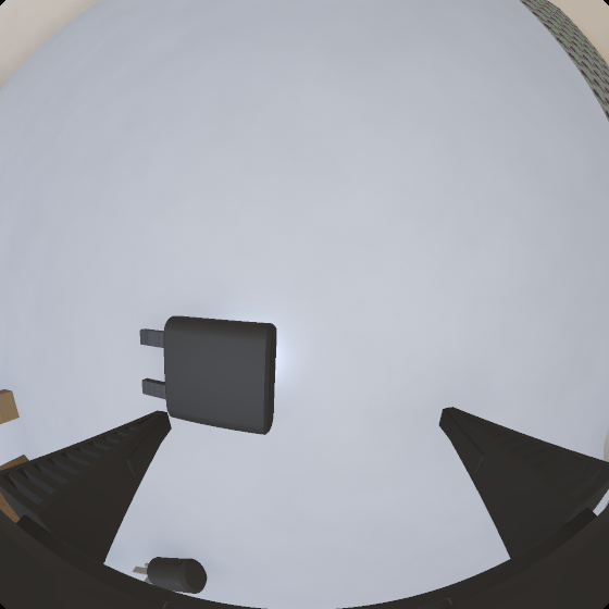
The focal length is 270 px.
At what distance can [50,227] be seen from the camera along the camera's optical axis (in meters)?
0.111

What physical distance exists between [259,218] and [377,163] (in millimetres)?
55

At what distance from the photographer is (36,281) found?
4.42 inches

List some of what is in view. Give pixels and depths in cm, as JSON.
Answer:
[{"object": "charger", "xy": [216, 372], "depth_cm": 8.7}]

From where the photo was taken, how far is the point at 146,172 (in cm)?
10.5

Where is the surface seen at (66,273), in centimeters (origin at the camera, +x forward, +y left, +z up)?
(11.0, 13.8, 1.8)

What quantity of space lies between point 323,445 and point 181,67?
222 millimetres

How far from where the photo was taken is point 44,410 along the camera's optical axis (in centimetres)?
11.3

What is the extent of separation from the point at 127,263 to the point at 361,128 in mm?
124

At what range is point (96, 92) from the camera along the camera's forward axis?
110mm

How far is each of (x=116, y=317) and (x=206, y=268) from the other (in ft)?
0.180

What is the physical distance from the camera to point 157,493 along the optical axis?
10.6 cm

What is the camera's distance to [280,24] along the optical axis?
101 mm

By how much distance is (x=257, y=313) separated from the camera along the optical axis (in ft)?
0.333

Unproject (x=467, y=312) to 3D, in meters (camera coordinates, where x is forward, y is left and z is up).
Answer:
(0.096, -0.067, -0.003)
